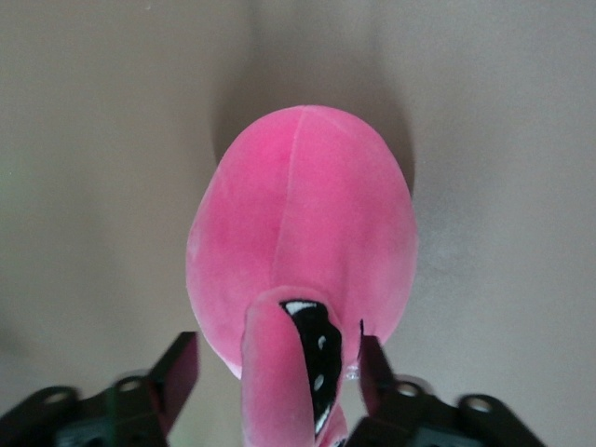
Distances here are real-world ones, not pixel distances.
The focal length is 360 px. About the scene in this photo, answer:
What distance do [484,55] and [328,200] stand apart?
13.0cm

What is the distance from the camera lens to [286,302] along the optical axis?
127 millimetres

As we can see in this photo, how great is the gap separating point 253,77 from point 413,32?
0.340 ft

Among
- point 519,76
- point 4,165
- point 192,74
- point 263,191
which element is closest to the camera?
point 263,191

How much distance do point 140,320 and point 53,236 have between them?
0.442ft

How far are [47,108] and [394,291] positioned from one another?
32.6 centimetres

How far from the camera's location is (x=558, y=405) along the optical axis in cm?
30.3

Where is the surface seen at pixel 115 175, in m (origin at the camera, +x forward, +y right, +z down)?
(0.324, -0.168, -0.047)

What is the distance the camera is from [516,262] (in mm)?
251

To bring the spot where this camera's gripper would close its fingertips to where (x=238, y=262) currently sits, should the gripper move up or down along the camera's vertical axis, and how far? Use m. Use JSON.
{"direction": "up", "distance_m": 0.047}

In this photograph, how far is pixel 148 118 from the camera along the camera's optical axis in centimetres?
28.3

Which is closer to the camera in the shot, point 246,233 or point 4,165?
point 246,233

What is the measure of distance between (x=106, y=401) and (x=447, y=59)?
22.6 centimetres

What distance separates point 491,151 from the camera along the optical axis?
0.723 ft

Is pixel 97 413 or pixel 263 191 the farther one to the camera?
pixel 263 191

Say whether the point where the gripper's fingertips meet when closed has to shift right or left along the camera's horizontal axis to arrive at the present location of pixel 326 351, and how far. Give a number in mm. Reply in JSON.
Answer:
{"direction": "right", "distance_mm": 19}

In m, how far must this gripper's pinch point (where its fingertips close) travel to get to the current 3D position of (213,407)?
0.376

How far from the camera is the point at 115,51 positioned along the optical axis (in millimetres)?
263

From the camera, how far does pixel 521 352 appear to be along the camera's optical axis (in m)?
0.288

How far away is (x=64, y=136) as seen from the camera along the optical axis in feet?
1.047

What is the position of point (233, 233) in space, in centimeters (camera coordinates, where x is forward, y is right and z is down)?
(16.7, -3.1, 0.3)

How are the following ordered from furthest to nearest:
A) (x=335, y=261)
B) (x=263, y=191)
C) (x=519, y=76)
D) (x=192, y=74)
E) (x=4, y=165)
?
1. (x=4, y=165)
2. (x=192, y=74)
3. (x=519, y=76)
4. (x=263, y=191)
5. (x=335, y=261)

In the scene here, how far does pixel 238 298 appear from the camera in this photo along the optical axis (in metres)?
0.159

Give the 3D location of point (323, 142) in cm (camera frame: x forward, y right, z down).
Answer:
(17.2, 1.1, -4.1)

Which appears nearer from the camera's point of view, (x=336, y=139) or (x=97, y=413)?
(x=97, y=413)

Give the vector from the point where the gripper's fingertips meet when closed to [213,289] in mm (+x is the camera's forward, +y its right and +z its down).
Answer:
(8, -31, -33)

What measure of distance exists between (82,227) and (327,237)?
331 mm
